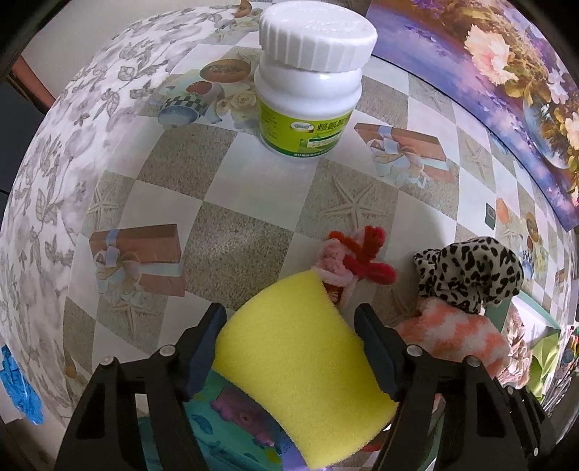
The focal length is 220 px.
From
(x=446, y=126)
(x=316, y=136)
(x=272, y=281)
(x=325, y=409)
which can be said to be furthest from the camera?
(x=446, y=126)

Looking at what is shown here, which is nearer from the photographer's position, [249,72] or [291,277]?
[291,277]

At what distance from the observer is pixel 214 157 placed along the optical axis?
5.88 inches

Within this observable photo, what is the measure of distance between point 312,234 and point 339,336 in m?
0.071

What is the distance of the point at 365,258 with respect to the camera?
0.131 metres

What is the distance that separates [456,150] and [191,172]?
0.251 metres

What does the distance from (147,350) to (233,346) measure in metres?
0.094

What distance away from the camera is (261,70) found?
0.081 meters

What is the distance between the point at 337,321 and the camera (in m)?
0.104

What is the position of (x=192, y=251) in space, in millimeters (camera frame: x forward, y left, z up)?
(141, 65, -2)

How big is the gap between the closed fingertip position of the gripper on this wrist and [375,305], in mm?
63

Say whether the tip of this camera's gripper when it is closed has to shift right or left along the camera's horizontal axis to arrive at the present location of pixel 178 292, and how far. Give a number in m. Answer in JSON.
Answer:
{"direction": "left", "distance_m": 0.075}

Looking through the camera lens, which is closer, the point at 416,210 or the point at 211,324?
the point at 211,324

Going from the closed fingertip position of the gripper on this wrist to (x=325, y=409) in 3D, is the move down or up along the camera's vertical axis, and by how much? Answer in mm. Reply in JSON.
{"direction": "down", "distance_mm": 38}

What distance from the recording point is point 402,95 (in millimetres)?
169

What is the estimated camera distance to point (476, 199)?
0.160m

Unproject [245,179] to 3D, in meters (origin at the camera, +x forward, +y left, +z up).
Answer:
(0.149, 0.030, 0.048)

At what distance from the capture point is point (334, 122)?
0.335ft

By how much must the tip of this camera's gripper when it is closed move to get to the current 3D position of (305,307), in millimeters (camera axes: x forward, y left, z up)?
(-25, -9, 6)

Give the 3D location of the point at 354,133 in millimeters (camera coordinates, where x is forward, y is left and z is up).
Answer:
(159, -54, 95)

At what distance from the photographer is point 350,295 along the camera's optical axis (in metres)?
0.137

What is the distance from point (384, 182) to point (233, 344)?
151mm

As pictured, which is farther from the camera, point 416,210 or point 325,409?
point 416,210

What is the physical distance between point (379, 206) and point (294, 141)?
79 mm

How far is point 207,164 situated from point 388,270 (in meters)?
0.148

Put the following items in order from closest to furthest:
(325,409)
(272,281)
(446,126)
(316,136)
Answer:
(325,409), (316,136), (272,281), (446,126)

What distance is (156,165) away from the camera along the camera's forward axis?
0.146 metres
